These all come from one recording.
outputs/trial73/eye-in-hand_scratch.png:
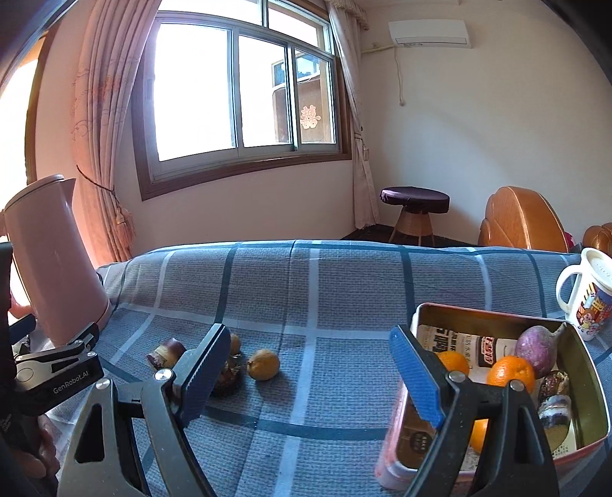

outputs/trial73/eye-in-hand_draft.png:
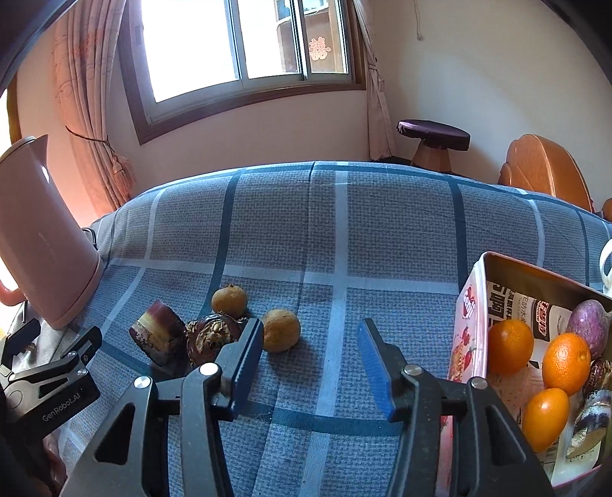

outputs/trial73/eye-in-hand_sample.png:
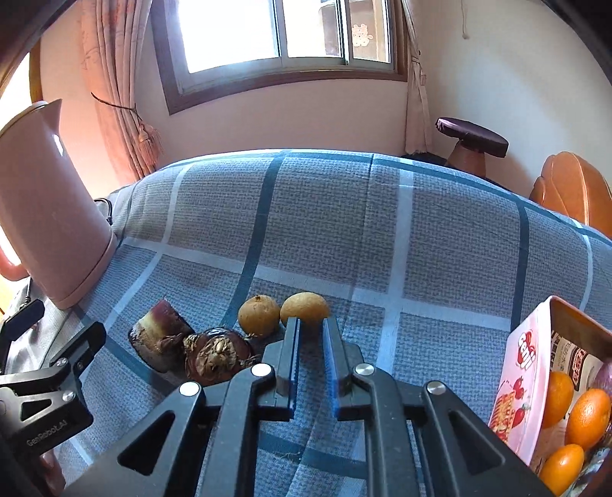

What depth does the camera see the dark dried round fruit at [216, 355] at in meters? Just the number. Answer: 0.11
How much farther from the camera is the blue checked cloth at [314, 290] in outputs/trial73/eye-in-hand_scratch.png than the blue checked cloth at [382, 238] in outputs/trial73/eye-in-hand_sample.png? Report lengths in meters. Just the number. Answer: 0.10
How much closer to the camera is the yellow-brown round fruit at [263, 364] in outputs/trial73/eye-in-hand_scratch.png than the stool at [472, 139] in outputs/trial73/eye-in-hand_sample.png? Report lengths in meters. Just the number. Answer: 0.99
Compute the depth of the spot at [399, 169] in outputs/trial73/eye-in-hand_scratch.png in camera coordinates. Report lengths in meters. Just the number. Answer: 2.13
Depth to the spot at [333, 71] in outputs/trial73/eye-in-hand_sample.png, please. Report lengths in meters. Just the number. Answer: 1.01
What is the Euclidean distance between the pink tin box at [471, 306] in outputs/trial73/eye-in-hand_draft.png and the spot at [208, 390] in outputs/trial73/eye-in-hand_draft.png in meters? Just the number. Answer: 0.14
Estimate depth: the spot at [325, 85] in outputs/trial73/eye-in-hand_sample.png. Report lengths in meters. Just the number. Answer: 1.05
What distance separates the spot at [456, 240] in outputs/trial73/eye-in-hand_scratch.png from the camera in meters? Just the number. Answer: 2.07
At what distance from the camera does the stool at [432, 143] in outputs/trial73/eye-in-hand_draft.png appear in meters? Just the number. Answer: 1.42
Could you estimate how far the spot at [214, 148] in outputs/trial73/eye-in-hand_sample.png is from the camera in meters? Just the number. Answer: 0.88
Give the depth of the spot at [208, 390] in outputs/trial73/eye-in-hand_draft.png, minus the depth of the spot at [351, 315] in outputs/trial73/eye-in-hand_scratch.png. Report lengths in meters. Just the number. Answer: -0.17
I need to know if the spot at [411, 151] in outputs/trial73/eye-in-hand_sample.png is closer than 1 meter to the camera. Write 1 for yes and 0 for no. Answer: 0
